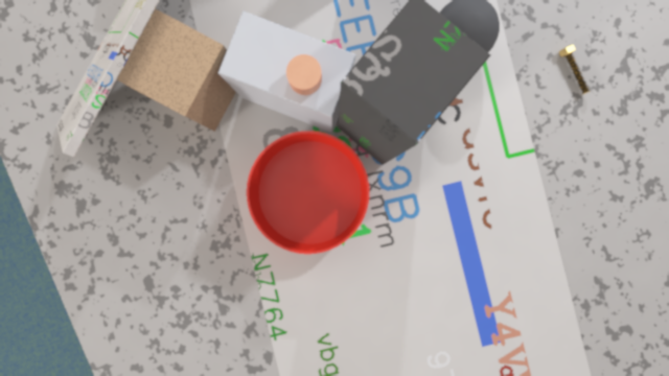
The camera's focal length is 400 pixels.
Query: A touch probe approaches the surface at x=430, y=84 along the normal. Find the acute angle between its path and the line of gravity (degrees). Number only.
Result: 0
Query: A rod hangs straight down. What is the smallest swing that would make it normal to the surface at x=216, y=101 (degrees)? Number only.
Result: 90
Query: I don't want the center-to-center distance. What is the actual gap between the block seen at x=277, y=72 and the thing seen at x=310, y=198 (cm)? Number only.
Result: 0.6
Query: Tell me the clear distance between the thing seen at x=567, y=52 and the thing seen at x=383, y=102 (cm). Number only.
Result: 10.3
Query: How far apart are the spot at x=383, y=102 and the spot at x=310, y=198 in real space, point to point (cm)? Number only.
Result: 12.8
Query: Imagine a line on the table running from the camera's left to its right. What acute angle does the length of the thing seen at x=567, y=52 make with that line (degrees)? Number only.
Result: 65
